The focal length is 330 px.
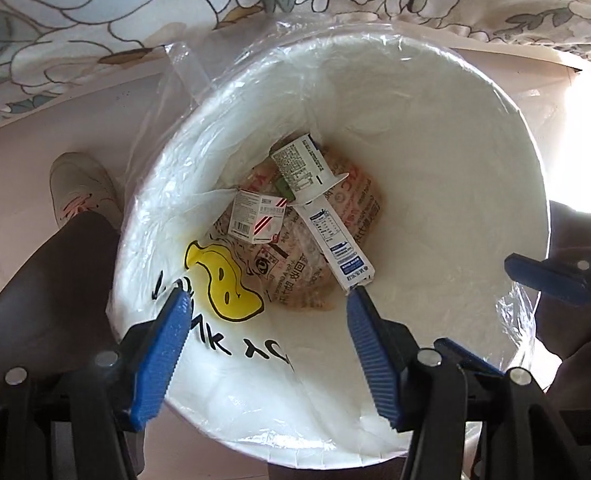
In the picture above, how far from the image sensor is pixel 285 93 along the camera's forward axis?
0.16 metres

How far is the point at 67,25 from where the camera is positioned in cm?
6.2

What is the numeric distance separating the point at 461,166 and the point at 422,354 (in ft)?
0.62

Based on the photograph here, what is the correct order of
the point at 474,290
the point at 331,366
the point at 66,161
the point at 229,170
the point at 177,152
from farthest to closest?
the point at 66,161, the point at 331,366, the point at 229,170, the point at 474,290, the point at 177,152

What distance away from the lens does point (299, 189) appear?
353mm

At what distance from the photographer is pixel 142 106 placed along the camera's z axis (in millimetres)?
371

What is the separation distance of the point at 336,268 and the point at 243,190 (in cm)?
13.5

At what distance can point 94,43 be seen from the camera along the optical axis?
0.08m

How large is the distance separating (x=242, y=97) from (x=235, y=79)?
18 millimetres

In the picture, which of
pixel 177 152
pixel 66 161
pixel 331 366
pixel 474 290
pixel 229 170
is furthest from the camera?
pixel 66 161

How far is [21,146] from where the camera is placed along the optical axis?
341 mm

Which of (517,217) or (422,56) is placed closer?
(422,56)

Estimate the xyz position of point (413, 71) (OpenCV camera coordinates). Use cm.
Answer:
(6.5, -8.8, 15.0)

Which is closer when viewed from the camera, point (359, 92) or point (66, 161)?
point (359, 92)

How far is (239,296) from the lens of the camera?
30.9 cm

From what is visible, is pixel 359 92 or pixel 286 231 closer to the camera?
pixel 359 92

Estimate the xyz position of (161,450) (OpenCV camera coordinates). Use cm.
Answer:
(-25.3, 42.4, 51.1)

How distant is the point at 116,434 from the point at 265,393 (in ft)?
0.54

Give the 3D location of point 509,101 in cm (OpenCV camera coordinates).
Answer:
(12.1, -7.3, 14.2)

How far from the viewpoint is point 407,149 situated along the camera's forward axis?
0.887 ft

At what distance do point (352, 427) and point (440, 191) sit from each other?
20.2 cm

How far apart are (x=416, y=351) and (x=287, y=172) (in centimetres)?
28.8

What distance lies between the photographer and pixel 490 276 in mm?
206
